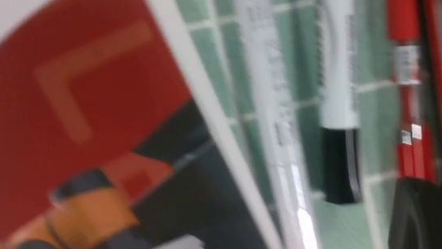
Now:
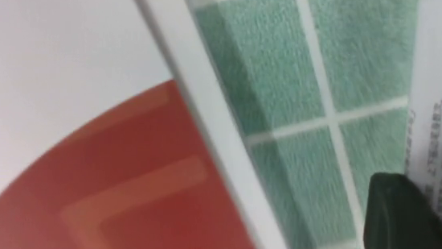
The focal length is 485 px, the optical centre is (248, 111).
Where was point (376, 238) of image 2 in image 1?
on the gripper
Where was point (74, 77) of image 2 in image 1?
out of view
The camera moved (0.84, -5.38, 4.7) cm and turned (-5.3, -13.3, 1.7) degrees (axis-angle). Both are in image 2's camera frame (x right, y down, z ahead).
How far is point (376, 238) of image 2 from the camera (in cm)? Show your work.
Same point in image 1: it moves with the camera, so can't triangulate
Depth by eye ≈ 11.3 cm
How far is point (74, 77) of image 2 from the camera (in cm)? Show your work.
Same point in image 1: out of view, so can't triangulate
Depth by eye ≈ 13.2 cm
